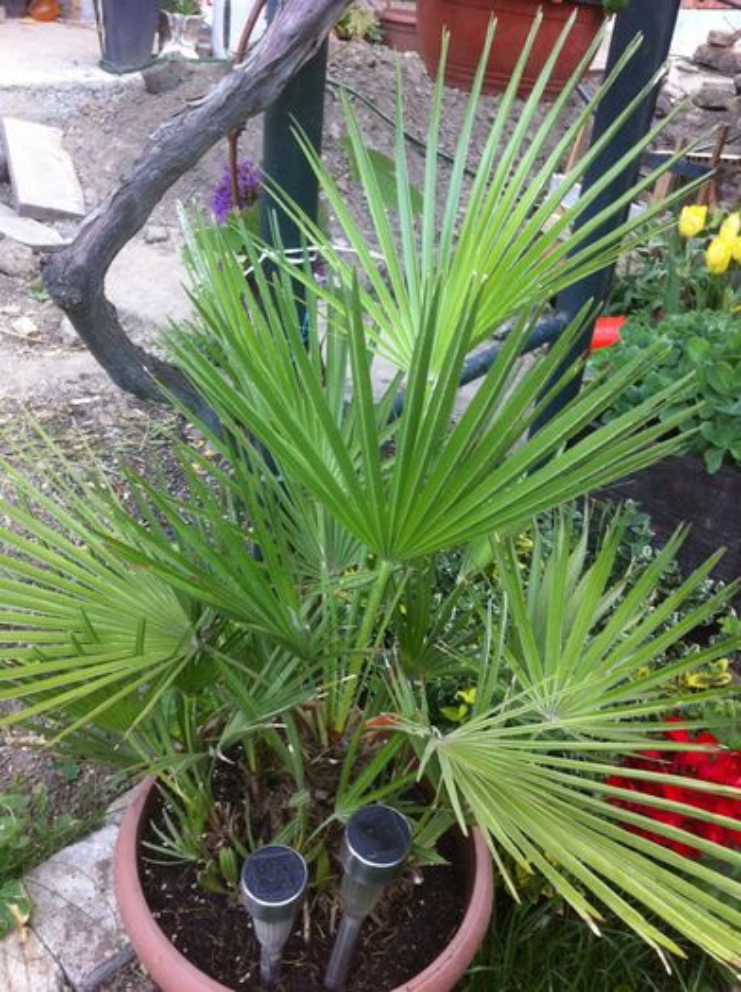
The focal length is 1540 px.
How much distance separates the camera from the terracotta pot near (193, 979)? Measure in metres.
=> Estimated at 1.39 m.
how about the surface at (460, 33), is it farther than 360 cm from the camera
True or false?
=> False.
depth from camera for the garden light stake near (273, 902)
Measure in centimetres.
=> I'd estimate 127 cm.
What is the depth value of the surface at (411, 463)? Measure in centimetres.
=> I'd say 122 cm.
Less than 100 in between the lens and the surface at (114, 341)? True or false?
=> True.
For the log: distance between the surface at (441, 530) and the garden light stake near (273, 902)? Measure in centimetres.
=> approx 34 cm
